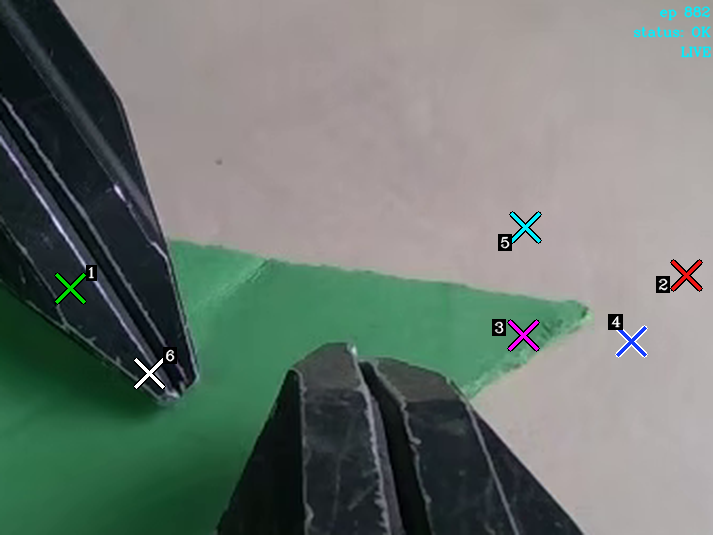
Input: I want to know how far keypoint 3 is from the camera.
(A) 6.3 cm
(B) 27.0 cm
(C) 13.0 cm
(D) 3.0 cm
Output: C
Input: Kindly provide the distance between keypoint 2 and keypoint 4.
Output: 1.7 cm
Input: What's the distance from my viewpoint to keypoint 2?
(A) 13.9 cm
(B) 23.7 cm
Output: A
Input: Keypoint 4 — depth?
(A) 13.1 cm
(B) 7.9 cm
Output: A
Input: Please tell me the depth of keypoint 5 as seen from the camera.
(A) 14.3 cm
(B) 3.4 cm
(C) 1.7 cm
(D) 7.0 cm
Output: A
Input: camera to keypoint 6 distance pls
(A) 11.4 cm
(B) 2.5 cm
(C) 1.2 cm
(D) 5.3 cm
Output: A
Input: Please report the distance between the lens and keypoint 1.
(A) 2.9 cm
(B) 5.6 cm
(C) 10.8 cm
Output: C
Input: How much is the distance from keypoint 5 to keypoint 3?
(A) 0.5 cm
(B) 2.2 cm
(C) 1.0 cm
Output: B
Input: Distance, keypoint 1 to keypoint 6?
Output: 1.6 cm
